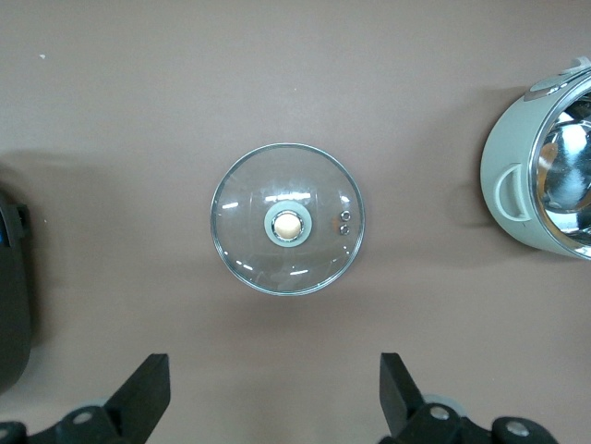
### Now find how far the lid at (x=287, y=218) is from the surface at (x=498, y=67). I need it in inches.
15.3 inches

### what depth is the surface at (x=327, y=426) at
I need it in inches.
24.2 inches

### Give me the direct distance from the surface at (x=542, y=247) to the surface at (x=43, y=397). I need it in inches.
32.7 inches

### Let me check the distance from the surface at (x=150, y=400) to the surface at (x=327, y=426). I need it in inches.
22.4 inches

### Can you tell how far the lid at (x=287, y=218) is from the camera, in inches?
20.5 inches

